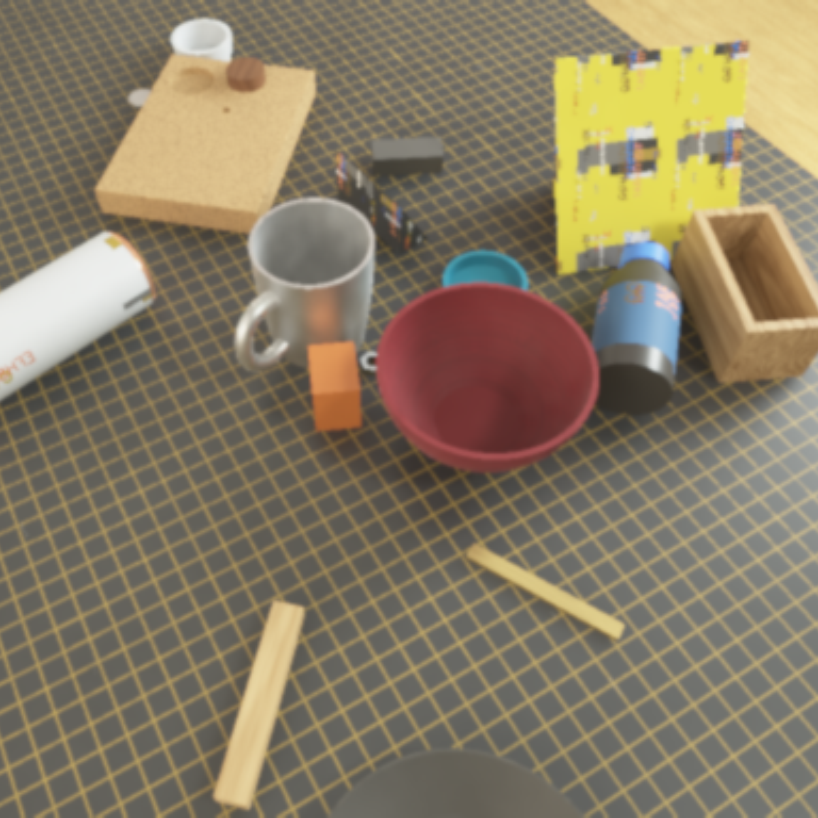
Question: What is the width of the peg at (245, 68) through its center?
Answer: Approx. 3.0 cm.

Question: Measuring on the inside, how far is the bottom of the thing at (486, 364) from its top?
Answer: Approx. 5.4 cm.

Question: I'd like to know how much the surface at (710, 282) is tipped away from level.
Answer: Approx. 89 deg.

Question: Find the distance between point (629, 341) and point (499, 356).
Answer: Approx. 7.6 cm.

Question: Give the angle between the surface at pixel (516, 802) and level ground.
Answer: Approx. 30 deg.

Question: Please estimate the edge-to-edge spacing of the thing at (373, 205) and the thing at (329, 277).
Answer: Approx. 5.3 cm.

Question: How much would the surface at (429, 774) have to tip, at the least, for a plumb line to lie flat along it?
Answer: Approx. 59 deg.

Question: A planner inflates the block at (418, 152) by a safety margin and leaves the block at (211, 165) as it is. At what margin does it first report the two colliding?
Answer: Approx. 6.1 cm.

